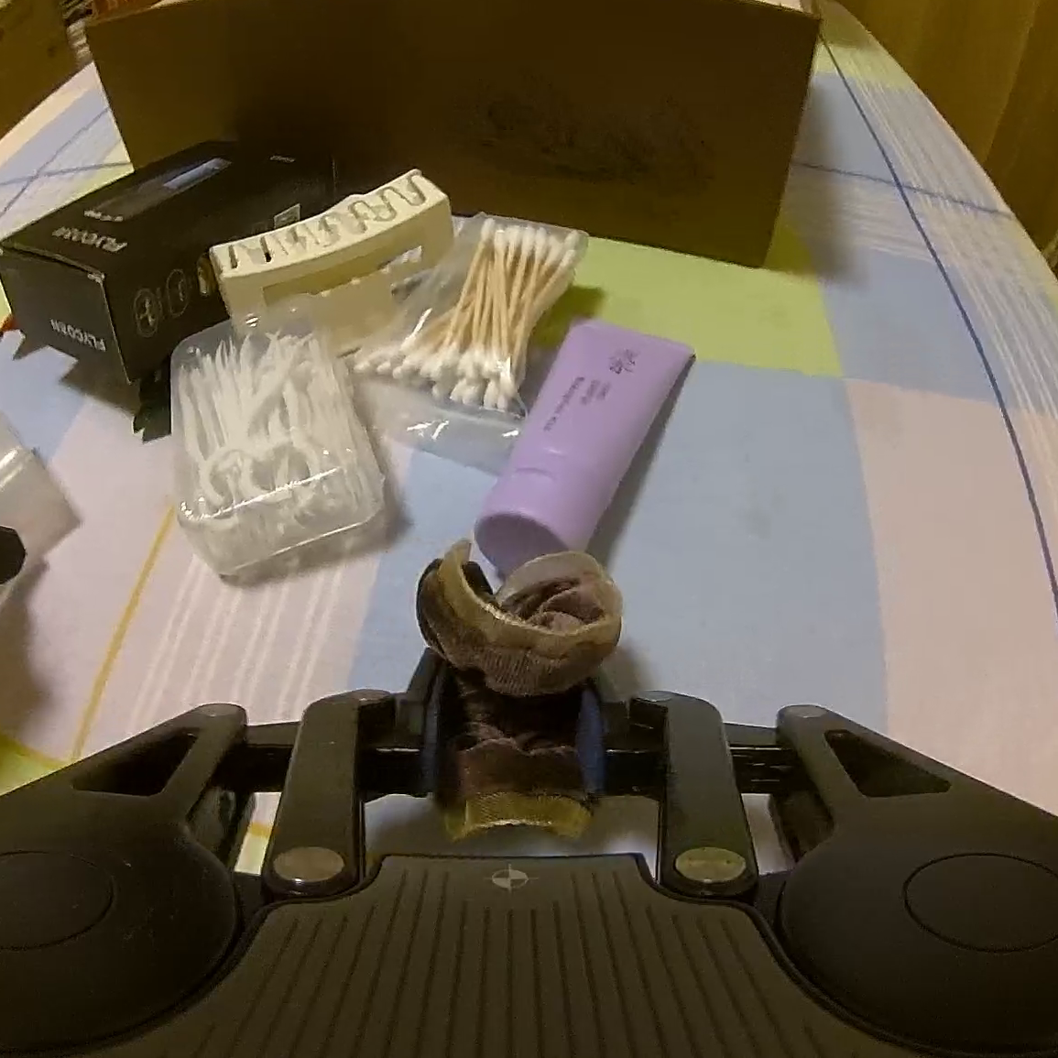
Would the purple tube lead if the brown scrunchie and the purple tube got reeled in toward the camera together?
no

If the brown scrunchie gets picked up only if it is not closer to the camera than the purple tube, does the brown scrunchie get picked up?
no

